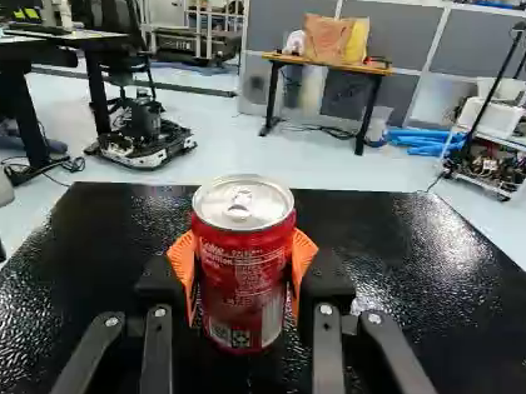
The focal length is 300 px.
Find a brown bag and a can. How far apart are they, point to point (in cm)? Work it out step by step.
Brown bag: pixel (327, 35), depth ≈ 213.9 cm
Can: pixel (244, 213), depth ≈ 15.6 cm
Gap across the image ≈ 127.7 cm
Depth gap = 213.9 - 15.6 = 198.3 cm
Straight-line distance = √(gap across the image² + depth gap²) = √(127.7² + 198.3²) = 235.9 cm
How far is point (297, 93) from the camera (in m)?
3.05
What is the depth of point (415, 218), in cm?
35.3
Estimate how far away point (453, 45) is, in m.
2.50
